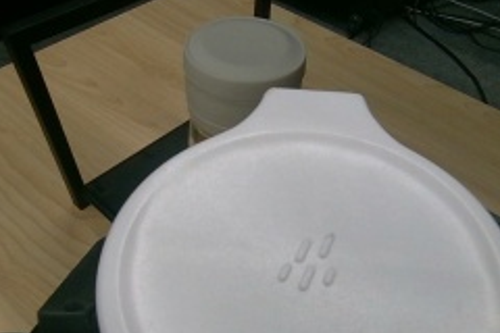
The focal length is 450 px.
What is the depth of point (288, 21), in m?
0.519
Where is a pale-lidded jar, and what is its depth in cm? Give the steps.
Pixel: (244, 69)
Edges: (187, 82), (303, 75)
Size in pixels = sqrt((303 - 187)**2 + (82 - 75)**2) = 116 px
Actual size ~ 5.3 cm
Depth = focal length * actual size / size in pixels = 450 * 5.3 / 116 = 20.6 cm
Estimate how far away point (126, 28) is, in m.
0.495
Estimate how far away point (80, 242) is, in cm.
32.0
